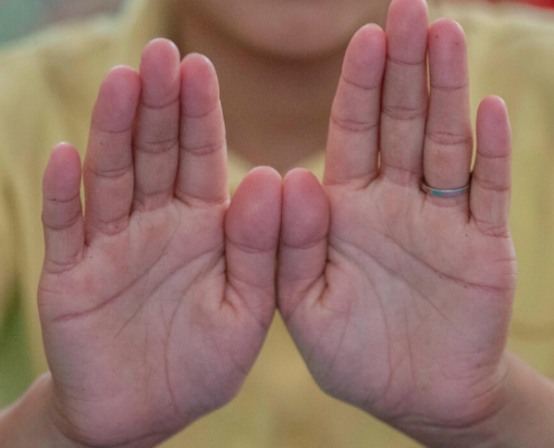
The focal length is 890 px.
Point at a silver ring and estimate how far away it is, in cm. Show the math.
Position in the image: (445, 190)
Endpoints: (422, 189), (468, 189)
Apparent size = 468 - 422 = 46 px
Actual size ~ 1.8 cm
Depth = focal length * actual size / apparent size = 890 * 1.8 / 46 = 34.8 cm
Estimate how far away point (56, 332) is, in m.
0.348
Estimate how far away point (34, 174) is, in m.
0.460
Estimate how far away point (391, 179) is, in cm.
35.8
